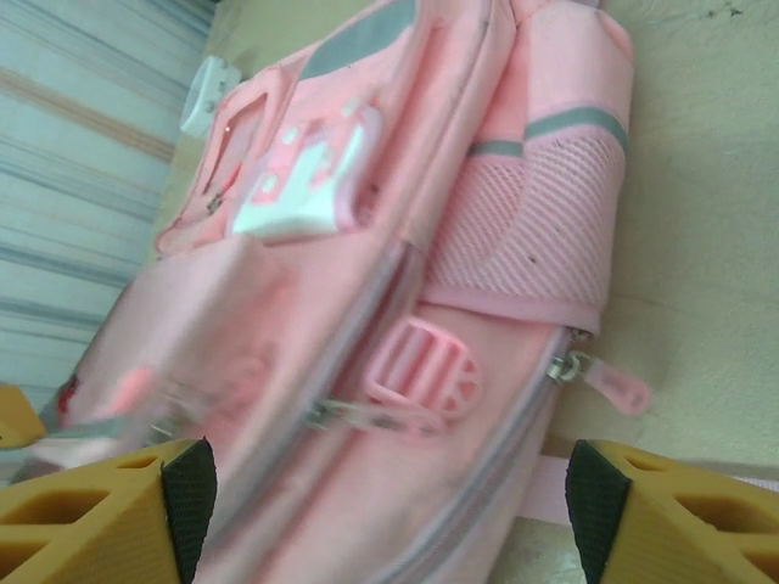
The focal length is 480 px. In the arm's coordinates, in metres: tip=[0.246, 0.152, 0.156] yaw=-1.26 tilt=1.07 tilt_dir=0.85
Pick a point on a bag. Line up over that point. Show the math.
Bag: pixel (366, 301)
Going straight down, the gripper lands at: (636, 474)
Offset right in the picture ~ -0.058 m
Offset up in the picture ~ 0.062 m
Picture right, in the arm's axes = (cos(yaw), sin(yaw)) = (cos(-1.26), sin(-1.26)) = (0.306, -0.952)
Picture up, in the arm's axes = (-sin(yaw), cos(yaw)) = (0.952, 0.306)
Move = offset right * picture right + offset up * picture up = -0.058 * (0.306, -0.952) + 0.062 * (0.952, 0.306) = (0.041, 0.074) m
New position = tip + move = (0.246, 0.152) + (0.041, 0.074) = (0.287, 0.226) m
Length of the move = sqrt(0.041**2 + 0.074**2) = 0.085 m
Lined up to begin with (within 0.02 m)? 0.085 >= 0.02, so no
